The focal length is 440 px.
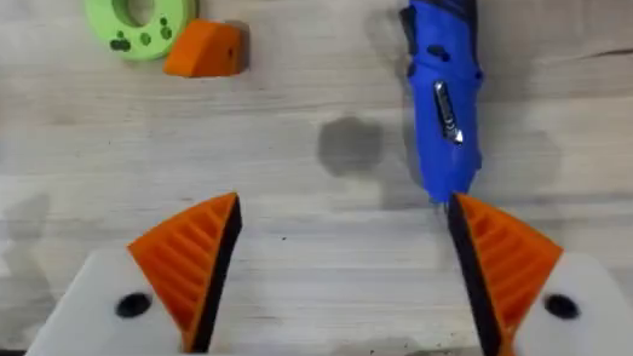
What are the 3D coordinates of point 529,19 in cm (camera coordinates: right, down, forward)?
(16.3, -12.1, 33.1)

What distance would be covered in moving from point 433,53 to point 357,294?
0.751ft

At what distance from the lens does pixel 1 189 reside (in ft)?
1.49

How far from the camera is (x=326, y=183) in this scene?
15.47 inches

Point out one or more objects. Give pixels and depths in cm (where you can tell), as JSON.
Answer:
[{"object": "screwdriver", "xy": [444, 90], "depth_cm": 31.4}, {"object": "lime-green ring", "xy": [138, 10]}]

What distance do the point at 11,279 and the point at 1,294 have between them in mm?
26

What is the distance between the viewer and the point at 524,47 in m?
0.34

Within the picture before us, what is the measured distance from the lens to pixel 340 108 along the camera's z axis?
1.226ft

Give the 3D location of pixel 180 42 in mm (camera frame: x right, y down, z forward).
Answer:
(-93, -93, 311)

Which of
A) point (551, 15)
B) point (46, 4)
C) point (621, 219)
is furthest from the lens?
point (46, 4)

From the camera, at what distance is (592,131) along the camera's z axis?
34.2 cm

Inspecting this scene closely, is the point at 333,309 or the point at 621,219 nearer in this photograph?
the point at 621,219

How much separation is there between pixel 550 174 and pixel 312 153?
0.20 meters

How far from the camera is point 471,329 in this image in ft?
1.33

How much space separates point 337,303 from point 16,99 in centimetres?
35.4

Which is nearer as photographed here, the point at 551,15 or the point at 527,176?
the point at 551,15

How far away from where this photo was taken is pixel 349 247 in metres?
0.41

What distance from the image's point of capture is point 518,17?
1.088 feet
